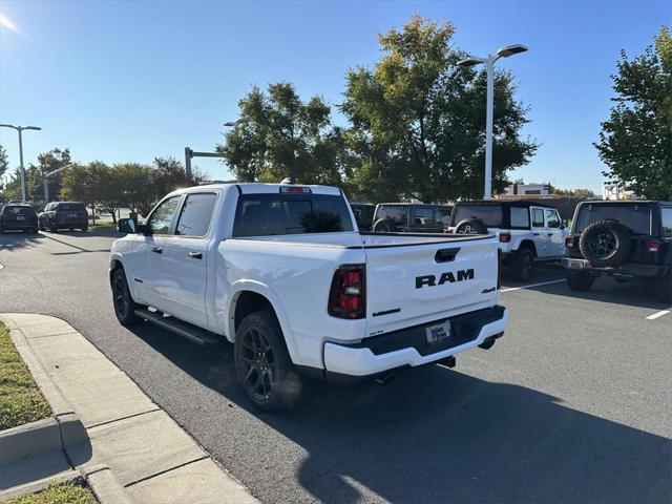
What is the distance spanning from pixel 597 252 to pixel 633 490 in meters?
7.08

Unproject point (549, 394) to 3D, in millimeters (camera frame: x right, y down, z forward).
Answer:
(1956, 1302, 4477)

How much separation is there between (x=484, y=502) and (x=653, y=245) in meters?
7.62

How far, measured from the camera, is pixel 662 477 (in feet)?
10.2

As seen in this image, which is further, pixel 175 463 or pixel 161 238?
pixel 161 238

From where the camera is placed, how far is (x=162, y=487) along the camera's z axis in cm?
305

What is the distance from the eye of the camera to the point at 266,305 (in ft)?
14.0

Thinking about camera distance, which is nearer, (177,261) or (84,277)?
(177,261)

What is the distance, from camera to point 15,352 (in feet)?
17.0

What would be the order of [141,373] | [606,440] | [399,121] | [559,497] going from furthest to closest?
[399,121] → [141,373] → [606,440] → [559,497]

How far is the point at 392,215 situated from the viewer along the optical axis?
1523 cm

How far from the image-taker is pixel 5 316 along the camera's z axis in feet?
24.1

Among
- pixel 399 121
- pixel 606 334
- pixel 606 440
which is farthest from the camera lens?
pixel 399 121

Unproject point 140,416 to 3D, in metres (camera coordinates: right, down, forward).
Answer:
(-1.61, 1.35, 4.02)

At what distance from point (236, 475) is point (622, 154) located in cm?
1588

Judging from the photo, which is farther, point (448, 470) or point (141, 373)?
point (141, 373)

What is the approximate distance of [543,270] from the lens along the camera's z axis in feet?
45.6

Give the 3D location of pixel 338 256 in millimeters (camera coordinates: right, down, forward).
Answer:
(18, 33, 3365)

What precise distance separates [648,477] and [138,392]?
4067 mm

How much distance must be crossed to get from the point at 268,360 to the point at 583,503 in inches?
94.4

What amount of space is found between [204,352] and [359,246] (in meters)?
3.10

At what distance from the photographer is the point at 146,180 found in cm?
3497

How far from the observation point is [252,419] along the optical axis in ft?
13.1
